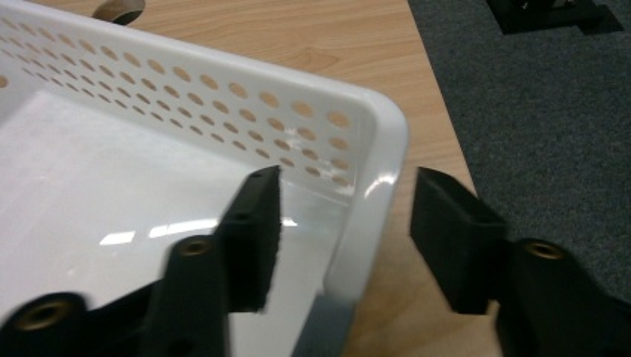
In this picture, how far from the camera is the basket wall at (222, 97)?

153 millimeters

I want to know how far pixel (585, 258) is from the basket wall at (222, 97).

914 millimeters

Taking depth into account, what's the distance between pixel (462, 145) and pixel (383, 21)?

751 millimeters

Camera-to-pixel (37, 161) range?

215 millimeters

For this image, determine the depth of pixel (433, 234).

87 millimeters

What's the camera's distance to pixel (451, 164)?

186 millimeters

Is pixel (462, 145) set back farther from the camera than pixel (585, 258)?

yes

